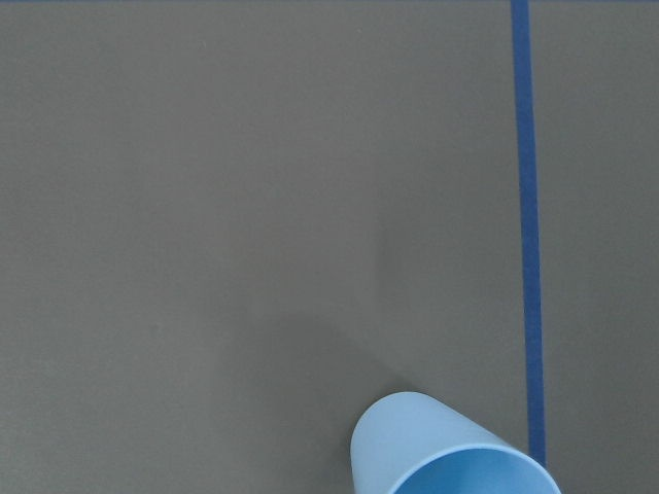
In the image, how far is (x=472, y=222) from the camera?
25.3cm

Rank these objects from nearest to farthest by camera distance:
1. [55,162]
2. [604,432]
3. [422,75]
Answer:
[55,162]
[422,75]
[604,432]

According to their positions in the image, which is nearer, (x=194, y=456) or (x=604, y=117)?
(x=194, y=456)

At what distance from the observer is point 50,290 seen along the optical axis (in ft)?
0.734

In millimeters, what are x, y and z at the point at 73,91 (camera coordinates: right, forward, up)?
(-118, 220, 73)

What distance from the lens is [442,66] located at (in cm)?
24.5

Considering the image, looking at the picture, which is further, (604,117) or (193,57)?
(604,117)

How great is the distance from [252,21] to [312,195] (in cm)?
8.8

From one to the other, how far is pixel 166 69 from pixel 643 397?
314 millimetres

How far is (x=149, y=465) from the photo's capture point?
23.6 cm

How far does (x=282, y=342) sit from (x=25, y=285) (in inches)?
4.86

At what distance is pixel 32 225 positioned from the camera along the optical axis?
0.724 ft

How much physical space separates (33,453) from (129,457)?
44mm

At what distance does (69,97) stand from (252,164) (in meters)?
0.088

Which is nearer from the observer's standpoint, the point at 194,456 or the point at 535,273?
the point at 194,456

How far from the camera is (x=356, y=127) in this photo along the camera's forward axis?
9.47 inches

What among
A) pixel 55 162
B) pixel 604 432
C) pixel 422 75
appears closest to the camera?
pixel 55 162

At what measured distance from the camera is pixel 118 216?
226mm

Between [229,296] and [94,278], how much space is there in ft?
0.208

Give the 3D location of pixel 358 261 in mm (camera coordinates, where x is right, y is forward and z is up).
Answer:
(15, 245, -7)

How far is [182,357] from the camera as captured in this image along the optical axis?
235 millimetres

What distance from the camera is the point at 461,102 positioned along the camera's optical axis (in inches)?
9.76

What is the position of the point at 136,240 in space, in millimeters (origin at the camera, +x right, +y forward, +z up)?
(-92, 228, 4)
